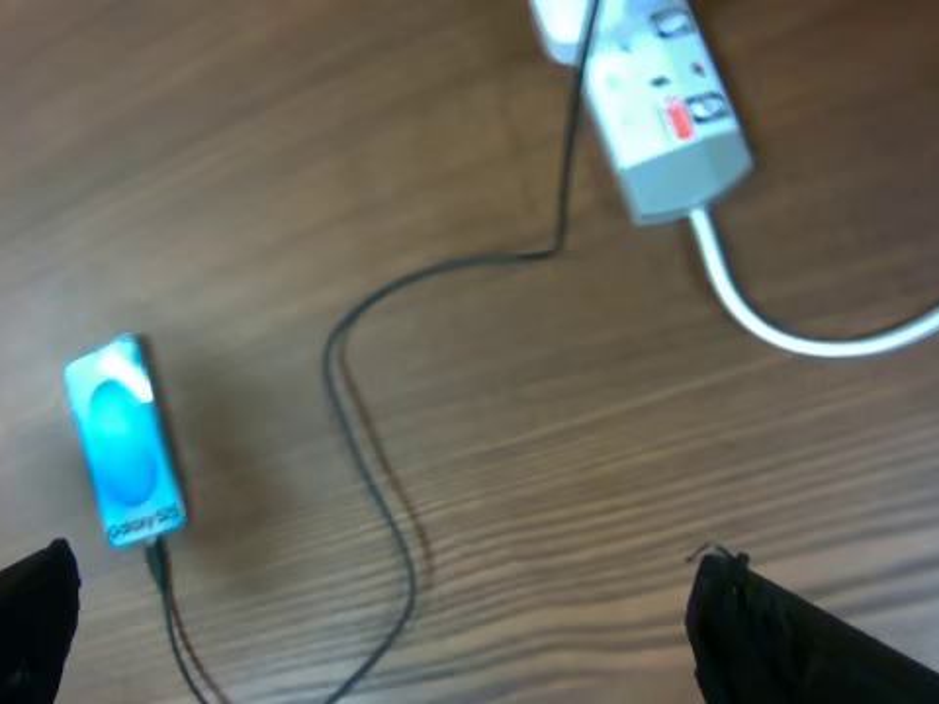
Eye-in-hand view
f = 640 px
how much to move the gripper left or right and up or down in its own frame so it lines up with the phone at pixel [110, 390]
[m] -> Left 0.20 meters, down 0.15 meters
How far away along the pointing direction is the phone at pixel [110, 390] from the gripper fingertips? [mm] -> Around 336 millimeters
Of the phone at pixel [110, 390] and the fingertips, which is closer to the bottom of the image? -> The fingertips
